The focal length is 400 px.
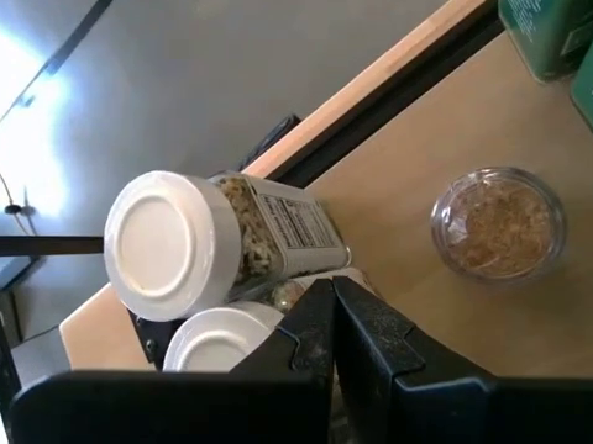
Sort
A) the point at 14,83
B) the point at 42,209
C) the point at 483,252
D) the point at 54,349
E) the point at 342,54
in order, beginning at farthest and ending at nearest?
the point at 14,83, the point at 42,209, the point at 54,349, the point at 342,54, the point at 483,252

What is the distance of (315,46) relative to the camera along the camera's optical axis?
1131mm

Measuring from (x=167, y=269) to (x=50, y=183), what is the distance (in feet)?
6.144

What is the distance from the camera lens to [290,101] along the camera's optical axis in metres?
1.158

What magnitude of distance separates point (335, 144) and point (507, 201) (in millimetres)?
123

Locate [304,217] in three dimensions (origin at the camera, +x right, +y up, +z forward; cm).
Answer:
(0.3, 0.2, 17.0)

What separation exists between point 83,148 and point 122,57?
395 millimetres

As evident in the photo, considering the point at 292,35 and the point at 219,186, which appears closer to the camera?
the point at 219,186

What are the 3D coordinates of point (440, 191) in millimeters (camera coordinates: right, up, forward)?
(65, 14, 182)

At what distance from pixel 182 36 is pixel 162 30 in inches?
4.19

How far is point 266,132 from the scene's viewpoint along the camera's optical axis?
3.915 feet

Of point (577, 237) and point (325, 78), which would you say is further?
point (325, 78)

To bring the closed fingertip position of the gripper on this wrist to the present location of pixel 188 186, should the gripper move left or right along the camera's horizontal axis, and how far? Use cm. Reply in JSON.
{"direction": "left", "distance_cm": 3.9}

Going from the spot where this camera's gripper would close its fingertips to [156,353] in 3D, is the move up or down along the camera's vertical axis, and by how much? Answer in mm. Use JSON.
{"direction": "down", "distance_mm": 73}

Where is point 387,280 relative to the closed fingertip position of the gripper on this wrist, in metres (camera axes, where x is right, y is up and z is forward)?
(0.035, -0.008, 0.082)

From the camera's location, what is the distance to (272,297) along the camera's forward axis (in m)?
0.124

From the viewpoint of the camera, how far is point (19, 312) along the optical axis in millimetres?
1718

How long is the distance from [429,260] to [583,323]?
0.063m

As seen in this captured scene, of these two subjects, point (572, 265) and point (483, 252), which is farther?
point (572, 265)

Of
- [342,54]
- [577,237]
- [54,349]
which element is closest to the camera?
[577,237]

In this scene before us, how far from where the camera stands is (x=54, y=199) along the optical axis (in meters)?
1.657

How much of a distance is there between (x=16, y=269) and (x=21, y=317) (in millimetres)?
212

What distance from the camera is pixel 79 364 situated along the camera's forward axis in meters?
0.354

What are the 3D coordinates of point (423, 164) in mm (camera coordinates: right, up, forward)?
(59, 27, 186)

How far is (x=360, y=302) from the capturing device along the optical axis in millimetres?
86

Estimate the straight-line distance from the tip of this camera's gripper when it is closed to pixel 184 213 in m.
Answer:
0.045

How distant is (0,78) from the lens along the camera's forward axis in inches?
75.28
